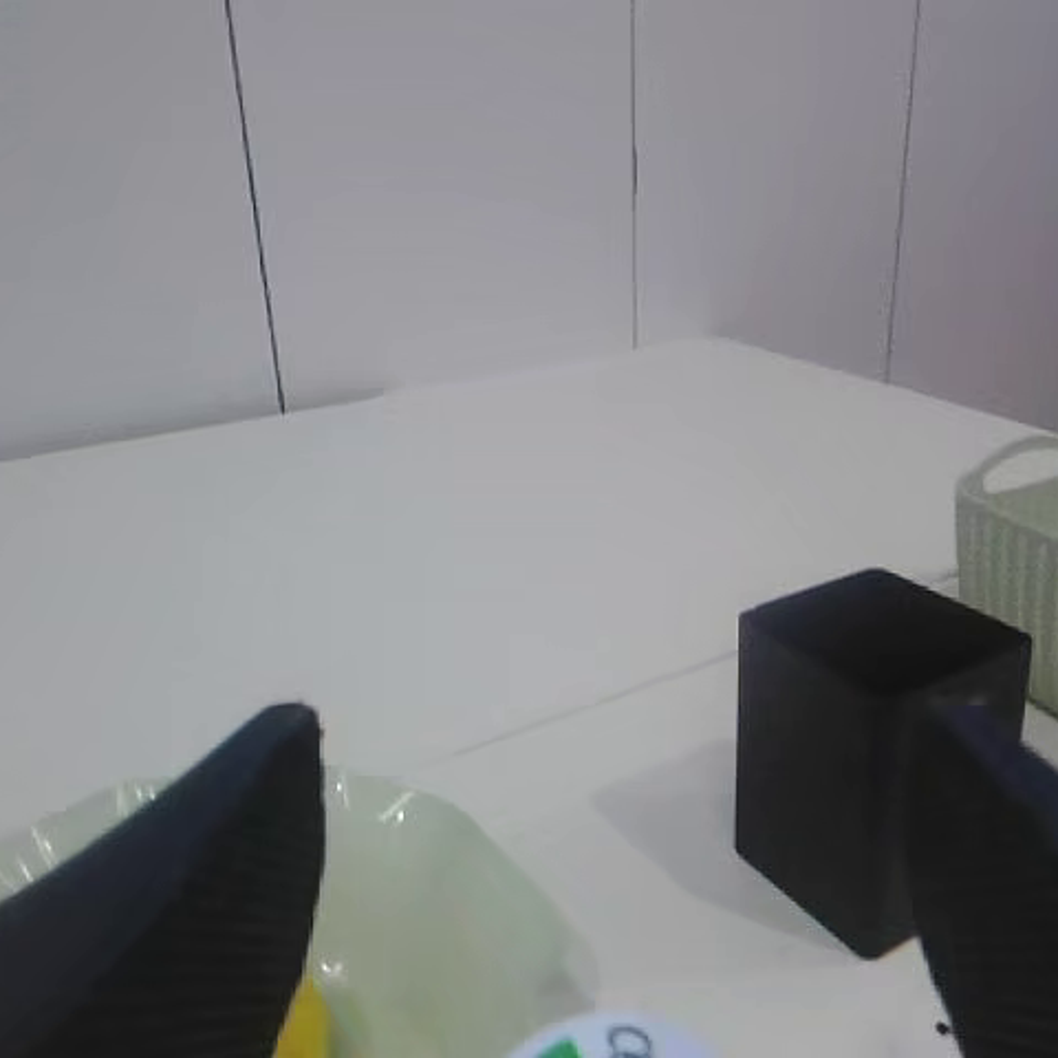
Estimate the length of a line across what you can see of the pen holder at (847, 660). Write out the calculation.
True size ≈ 12.4 cm
Edges: (769, 881), (926, 590)
Apparent size = sqrt((926 - 769)^2 + (881 - 590)^2) = 331 px
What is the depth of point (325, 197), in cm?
97.4
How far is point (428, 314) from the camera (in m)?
1.063
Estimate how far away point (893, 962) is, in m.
0.370
